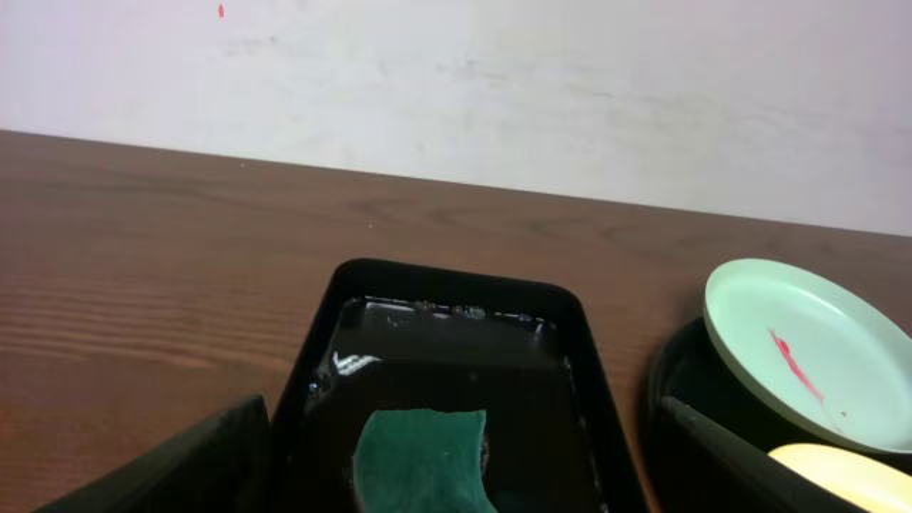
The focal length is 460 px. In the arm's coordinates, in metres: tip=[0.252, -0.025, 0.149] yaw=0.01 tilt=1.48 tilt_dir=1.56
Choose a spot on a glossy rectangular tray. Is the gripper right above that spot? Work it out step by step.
Glossy rectangular tray: at (456, 275)
Where the gripper would land: below the image
Gap right in the image ≈ 0.016 m
Gap up in the image ≈ 0.224 m
Image right, in the arm's axes = (cos(yaw), sin(yaw)) = (cos(0.01), sin(0.01)) = (1.000, 0.010)
Image up, in the arm's axes = (-sin(yaw), cos(yaw)) = (-0.010, 1.000)
Move = gap right * image right + gap up * image up = 0.016 * (1.000, 0.010) + 0.224 * (-0.010, 1.000) = (0.014, 0.224) m
Goal = tip + move = (0.252, -0.025) + (0.014, 0.224) = (0.266, 0.199) m
Distance to move = sqrt(0.014^2 + 0.224^2) = 0.224 m
Lined up (within 0.02 m)? 0.224 >= 0.02, so no
